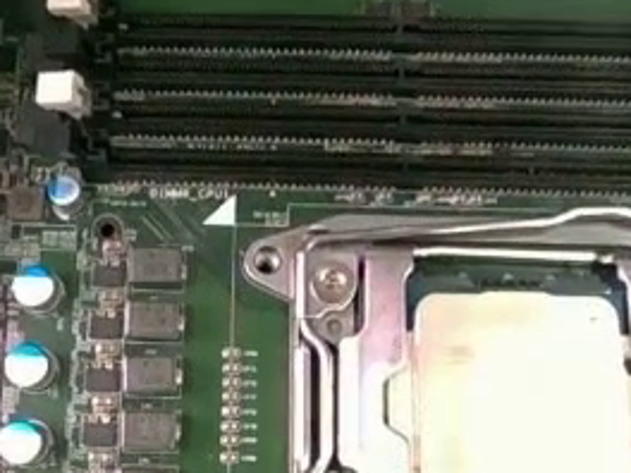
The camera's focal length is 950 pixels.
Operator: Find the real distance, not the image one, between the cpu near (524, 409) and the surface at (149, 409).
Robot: 69 millimetres.
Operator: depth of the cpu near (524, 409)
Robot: 180 millimetres.
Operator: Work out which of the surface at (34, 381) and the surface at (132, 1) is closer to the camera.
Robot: The surface at (34, 381).
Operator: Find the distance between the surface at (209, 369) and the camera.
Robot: 184 millimetres.
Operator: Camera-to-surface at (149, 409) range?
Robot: 177 millimetres.
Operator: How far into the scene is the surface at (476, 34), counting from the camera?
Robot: 203 millimetres.
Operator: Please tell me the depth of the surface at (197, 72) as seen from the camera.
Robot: 195 millimetres.
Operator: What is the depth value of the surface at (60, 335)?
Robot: 182 millimetres.
